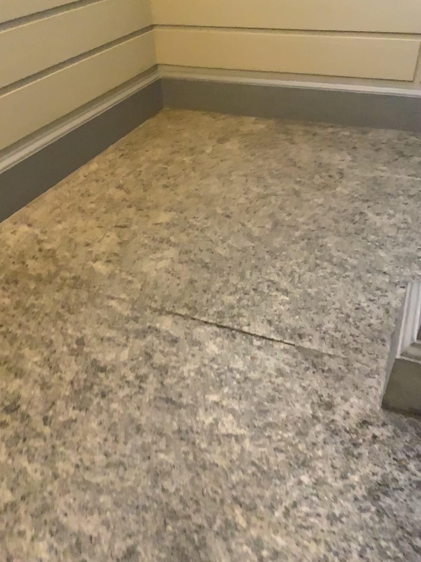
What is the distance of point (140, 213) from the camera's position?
9.04 feet

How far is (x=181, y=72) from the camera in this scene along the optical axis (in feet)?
12.9

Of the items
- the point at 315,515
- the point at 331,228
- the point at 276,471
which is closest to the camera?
the point at 315,515

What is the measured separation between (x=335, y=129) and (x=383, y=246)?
159 centimetres

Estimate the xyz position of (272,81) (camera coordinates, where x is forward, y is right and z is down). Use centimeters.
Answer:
(367, 49, -152)

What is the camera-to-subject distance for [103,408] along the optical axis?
5.46 feet

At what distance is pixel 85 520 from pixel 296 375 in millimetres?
851

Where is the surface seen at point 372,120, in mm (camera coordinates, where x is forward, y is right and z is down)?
(3514, 1232, -1163)

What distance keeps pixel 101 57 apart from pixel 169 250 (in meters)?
1.77

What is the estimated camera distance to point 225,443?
5.01 ft

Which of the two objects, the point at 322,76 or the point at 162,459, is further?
the point at 322,76

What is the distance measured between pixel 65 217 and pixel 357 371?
187 centimetres

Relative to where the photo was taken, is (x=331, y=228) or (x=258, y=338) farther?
(x=331, y=228)

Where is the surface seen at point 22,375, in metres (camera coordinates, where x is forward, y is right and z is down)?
(1.81, -0.73, 0.39)

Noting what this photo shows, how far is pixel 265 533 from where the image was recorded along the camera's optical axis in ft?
4.27

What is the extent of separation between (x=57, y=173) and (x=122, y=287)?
128cm

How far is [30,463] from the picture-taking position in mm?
1507

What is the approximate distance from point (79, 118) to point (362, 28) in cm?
206

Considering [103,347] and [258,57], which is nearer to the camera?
[103,347]

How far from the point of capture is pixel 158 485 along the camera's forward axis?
1.43 metres

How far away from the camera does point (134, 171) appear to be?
126 inches

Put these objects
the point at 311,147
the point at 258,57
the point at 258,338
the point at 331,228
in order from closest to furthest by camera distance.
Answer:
the point at 258,338
the point at 331,228
the point at 311,147
the point at 258,57

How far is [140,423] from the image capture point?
1.61 meters
